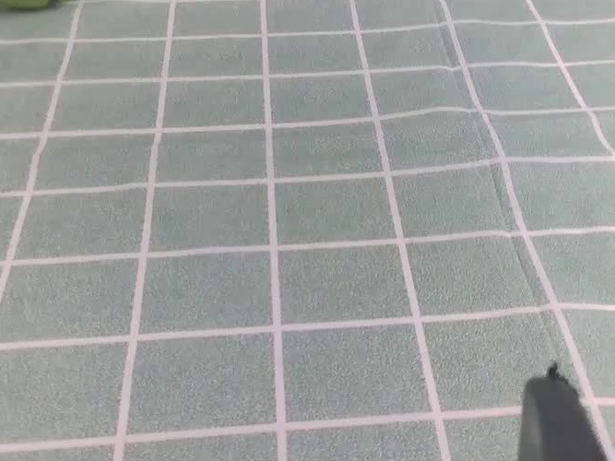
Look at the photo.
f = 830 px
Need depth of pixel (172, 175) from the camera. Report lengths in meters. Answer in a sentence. Pixel (172, 175) is at a depth of 0.340 m.
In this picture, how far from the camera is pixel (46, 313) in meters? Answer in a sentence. The camera's distance to pixel (46, 313) comes out to 0.286 m.
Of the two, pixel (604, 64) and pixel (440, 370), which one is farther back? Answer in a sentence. Out of pixel (604, 64) and pixel (440, 370), the one further from the camera is pixel (604, 64).
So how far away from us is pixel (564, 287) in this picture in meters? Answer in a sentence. Judging by eye, pixel (564, 287) is 0.289 m from the camera.
